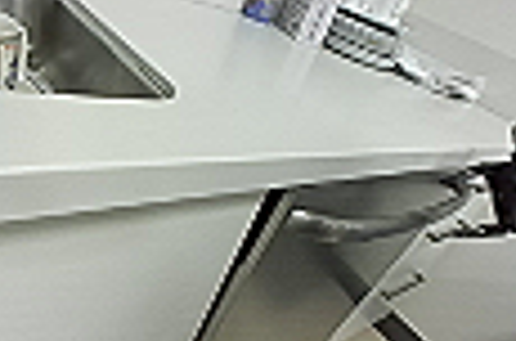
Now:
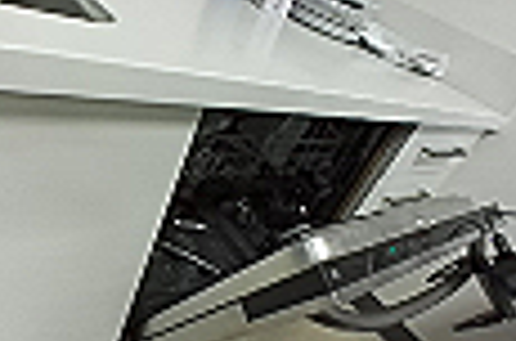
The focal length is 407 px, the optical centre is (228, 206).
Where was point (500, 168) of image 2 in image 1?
out of view
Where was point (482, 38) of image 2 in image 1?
out of view
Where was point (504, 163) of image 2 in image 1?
out of view
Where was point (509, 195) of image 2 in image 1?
out of view
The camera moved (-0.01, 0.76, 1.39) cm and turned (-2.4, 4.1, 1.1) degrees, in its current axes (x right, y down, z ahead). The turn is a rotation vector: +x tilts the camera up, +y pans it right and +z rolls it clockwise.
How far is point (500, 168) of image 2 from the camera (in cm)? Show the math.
Same point in image 1: out of view, so can't triangulate
Estimated depth ≈ 121.6 cm
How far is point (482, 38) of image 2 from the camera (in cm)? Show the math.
Same point in image 1: out of view, so can't triangulate
Estimated depth ≈ 119.2 cm
